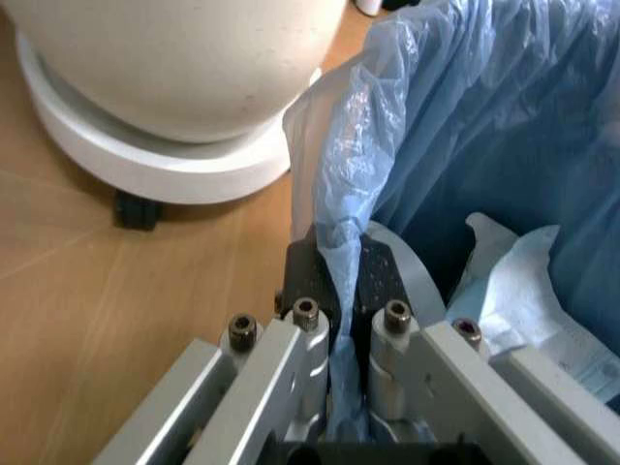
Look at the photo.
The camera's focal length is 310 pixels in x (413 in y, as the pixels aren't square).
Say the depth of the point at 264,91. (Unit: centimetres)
32.1cm
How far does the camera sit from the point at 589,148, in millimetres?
167mm
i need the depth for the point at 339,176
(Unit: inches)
4.1in
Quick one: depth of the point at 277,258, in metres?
0.465m
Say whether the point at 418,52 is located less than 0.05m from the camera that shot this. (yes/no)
no
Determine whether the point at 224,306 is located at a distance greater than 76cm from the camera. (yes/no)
no
